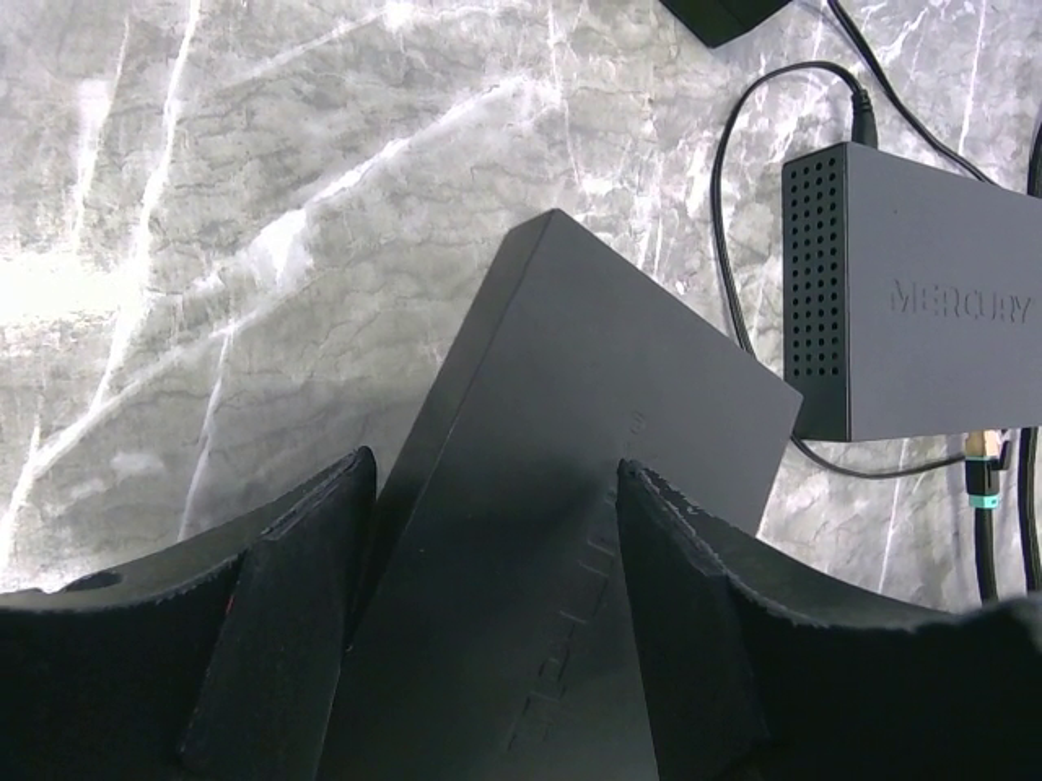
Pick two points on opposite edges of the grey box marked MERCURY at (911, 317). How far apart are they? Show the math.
Real size ~ 9.7 cm
Opposite edges: (911, 163), (911, 436)
Apparent size = 436 - 163 = 273 px
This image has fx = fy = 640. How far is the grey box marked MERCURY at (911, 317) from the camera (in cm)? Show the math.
Depth = focal length * real size / apparent size = 640 * 9.7 / 273 = 22.7 cm
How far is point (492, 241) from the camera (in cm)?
17.0
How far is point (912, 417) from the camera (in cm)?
22.5
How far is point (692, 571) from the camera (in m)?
0.087
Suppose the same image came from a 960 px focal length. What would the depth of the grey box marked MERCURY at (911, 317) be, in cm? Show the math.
Depth = focal length * real size / apparent size = 960 * 9.7 / 273 = 34.1 cm
